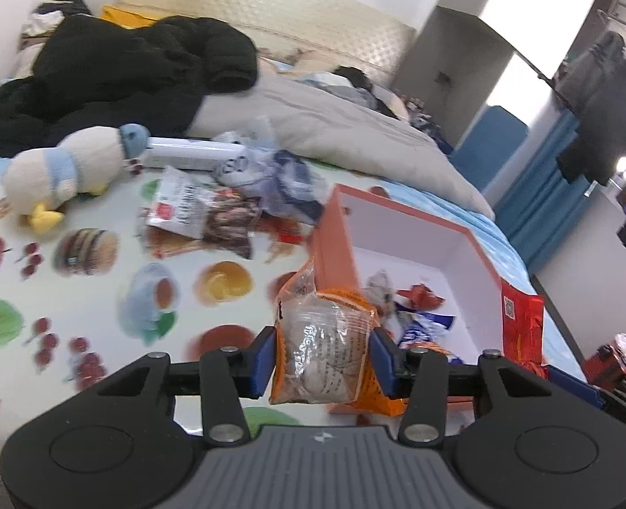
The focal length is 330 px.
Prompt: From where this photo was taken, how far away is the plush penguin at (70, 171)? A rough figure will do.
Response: 37 centimetres

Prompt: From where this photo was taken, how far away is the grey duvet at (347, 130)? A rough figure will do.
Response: 92 centimetres

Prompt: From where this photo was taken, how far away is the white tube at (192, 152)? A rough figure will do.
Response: 58 centimetres

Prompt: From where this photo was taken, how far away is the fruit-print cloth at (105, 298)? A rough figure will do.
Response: 36 centimetres

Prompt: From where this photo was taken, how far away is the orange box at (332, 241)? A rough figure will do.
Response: 48 centimetres

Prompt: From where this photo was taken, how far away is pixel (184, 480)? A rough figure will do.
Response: 4 centimetres

